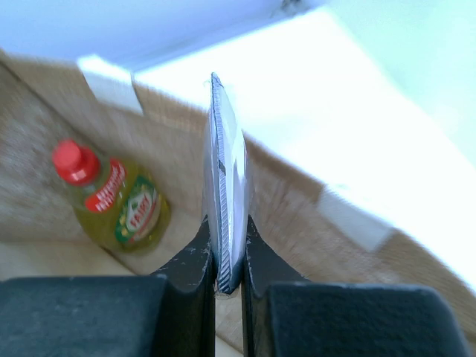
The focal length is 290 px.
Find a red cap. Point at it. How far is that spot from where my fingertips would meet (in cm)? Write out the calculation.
Where the fingertips would meet: pixel (230, 220), depth ≈ 14.9 cm
Red cap: pixel (76, 163), depth ≈ 21.4 cm
Ahead = object depth - fingertip depth = 21.4 - 14.9 = 6.5 cm
Right of the fingertips ≈ -11.5 cm
Down from the fingertips ≈ -3.3 cm
Distance = √(ahead² + right² + down²) = √(6.5² + (-11.5)² + (-3.3)²) = 13.6 cm
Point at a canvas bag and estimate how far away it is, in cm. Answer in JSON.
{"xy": [50, 104], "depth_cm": 22.7}
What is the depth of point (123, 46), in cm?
56.0
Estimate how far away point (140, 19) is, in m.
0.532
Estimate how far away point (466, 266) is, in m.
0.376
